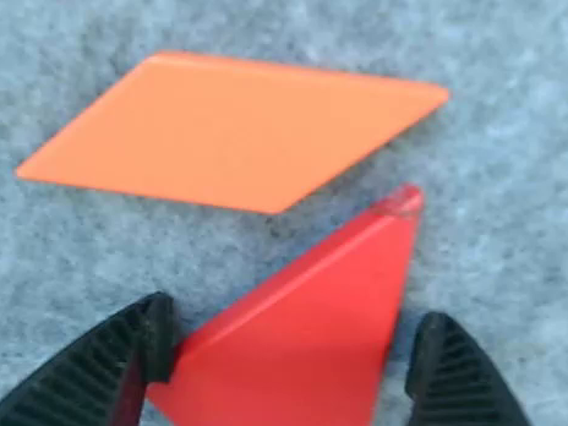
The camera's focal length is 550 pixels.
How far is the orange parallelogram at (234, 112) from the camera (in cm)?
9.3
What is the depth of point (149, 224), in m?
0.109
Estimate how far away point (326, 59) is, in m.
0.095
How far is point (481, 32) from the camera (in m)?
0.091
